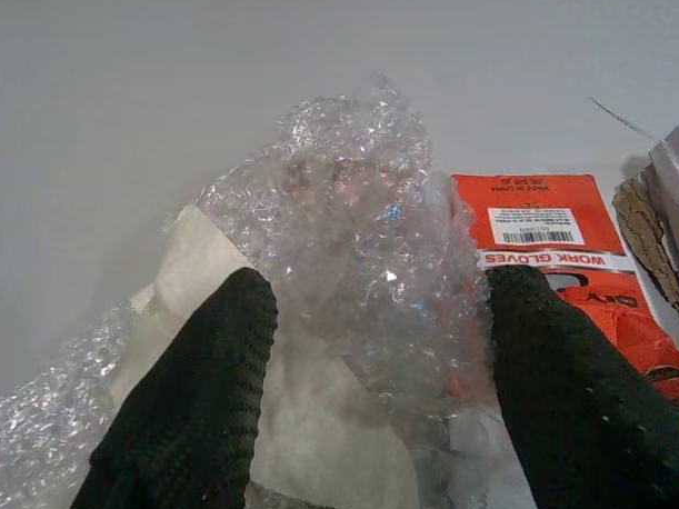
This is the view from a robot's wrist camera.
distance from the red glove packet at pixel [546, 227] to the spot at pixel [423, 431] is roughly 9 cm
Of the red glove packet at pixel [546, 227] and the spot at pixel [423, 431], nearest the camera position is the spot at pixel [423, 431].
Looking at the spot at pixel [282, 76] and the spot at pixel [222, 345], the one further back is the spot at pixel [282, 76].
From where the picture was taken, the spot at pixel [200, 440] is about 6 cm away.
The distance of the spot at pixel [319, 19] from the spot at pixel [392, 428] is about 25 cm.
